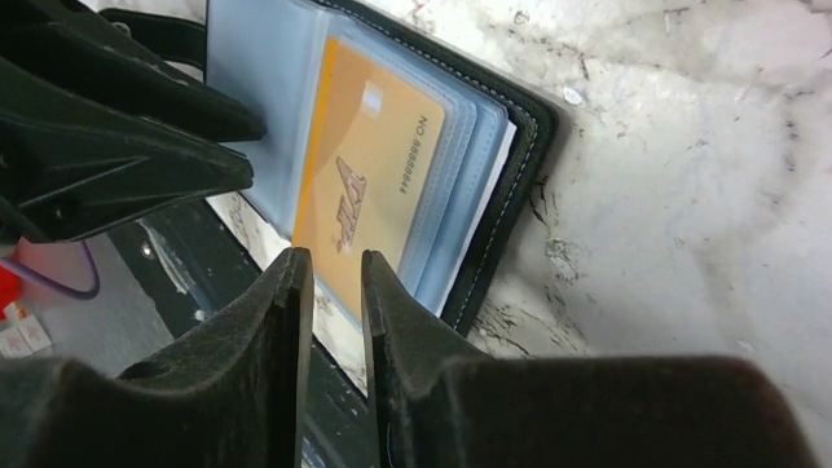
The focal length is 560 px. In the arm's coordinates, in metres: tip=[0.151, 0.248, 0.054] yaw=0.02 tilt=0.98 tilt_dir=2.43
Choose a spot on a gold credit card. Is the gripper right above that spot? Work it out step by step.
Gold credit card: at (377, 127)
Where the gripper would land: (408, 233)
Error right in the image: about -0.013 m
Error up in the image: about 0.030 m
Image right, in the arm's axes = (cos(yaw), sin(yaw)) = (cos(0.02), sin(0.02)) = (1.000, 0.020)
Image up, in the arm's axes = (-sin(yaw), cos(yaw)) = (-0.020, 1.000)
Move = error right * image right + error up * image up = -0.013 * (1.000, 0.020) + 0.030 * (-0.020, 1.000) = (-0.014, 0.030) m
Target = tip + move = (0.151, 0.248) + (-0.014, 0.030) = (0.137, 0.278) m
Distance to move = sqrt((-0.014)^2 + 0.030^2) = 0.033 m
Lined up (within 0.02 m)? 0.033 >= 0.02, so no
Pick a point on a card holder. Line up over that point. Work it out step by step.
Card holder: at (277, 13)
Where the gripper would land: (408, 233)
Error right in the image: about -0.062 m
Error up in the image: about 0.063 m
Image right, in the arm's axes = (cos(yaw), sin(yaw)) = (cos(0.02), sin(0.02)) = (1.000, 0.020)
Image up, in the arm's axes = (-sin(yaw), cos(yaw)) = (-0.020, 1.000)
Move = error right * image right + error up * image up = -0.062 * (1.000, 0.020) + 0.063 * (-0.020, 1.000) = (-0.063, 0.062) m
Target = tip + move = (0.151, 0.248) + (-0.063, 0.062) = (0.088, 0.310) m
Distance to move = sqrt((-0.063)^2 + 0.062^2) = 0.088 m
Lined up already (within 0.02 m)? 0.088 >= 0.02, so no
